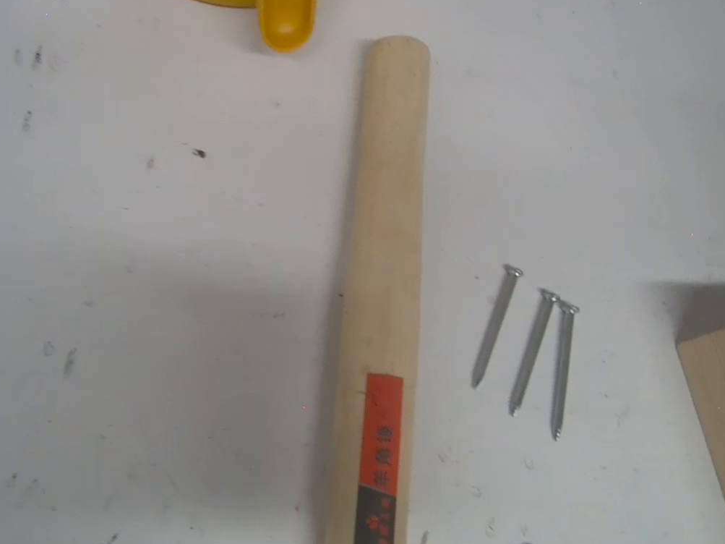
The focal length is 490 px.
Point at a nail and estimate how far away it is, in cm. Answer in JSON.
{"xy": [512, 271], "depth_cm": 23.8}
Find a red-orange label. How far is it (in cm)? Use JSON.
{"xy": [377, 494], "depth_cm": 17.7}
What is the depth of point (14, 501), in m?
0.183
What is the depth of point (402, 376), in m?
0.194
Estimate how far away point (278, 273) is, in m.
0.227
